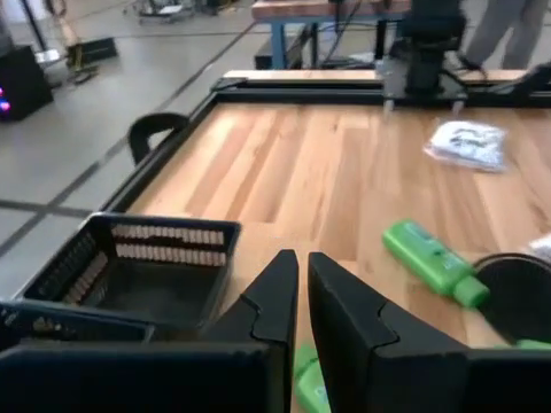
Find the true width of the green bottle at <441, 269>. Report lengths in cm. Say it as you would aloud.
Four centimetres
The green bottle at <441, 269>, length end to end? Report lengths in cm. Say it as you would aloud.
Ten centimetres
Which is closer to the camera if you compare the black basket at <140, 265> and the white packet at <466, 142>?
The black basket
